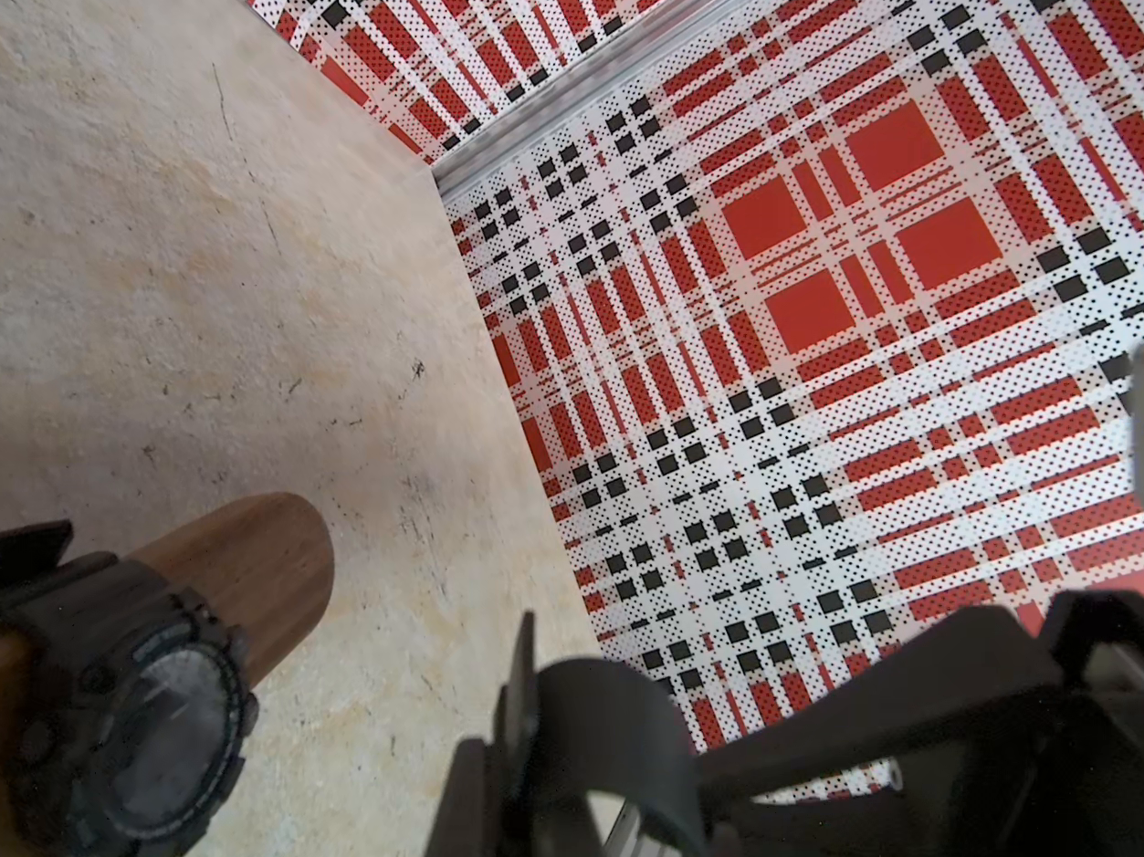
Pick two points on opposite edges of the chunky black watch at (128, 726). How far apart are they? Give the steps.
Physical size ≈ 7.9 cm
Edge pixels: (37, 525), (186, 851)
Size in pixels = √((186 - 37)² + (851 - 525)²) = 358 px
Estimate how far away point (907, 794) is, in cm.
13.5
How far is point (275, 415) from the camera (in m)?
0.357
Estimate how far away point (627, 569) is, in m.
0.748
